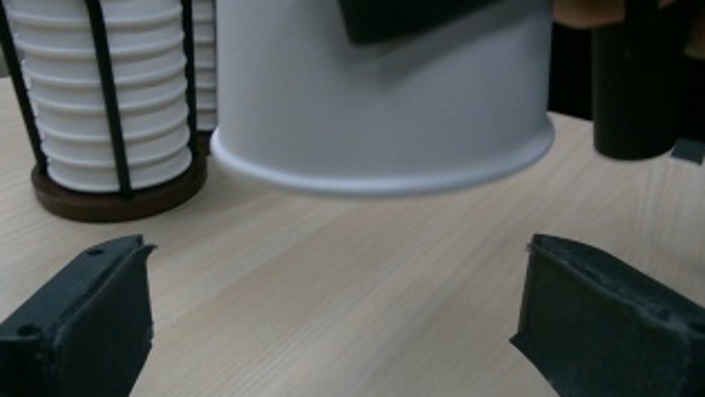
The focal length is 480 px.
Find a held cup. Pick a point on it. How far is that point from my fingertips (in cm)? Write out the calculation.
Where the fingertips would meet: at (340, 252), depth ~ 11.2 cm
Held cup: at (382, 81), depth ~ 8.9 cm
Ahead = object depth - fingertip depth = 8.9 - 11.2 = -2.3 cm
Right of the fingertips ~ 0.6 cm
Down from the fingertips ~ -3.3 cm
Total distance = sqrt(ahead**2 + right**2 + down**2) = sqrt((-2.3)**2 + 0.6**2 + (-3.3)**2) = 4.1 cm
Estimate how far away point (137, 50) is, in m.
0.236
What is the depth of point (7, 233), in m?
0.258
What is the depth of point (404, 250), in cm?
25.7
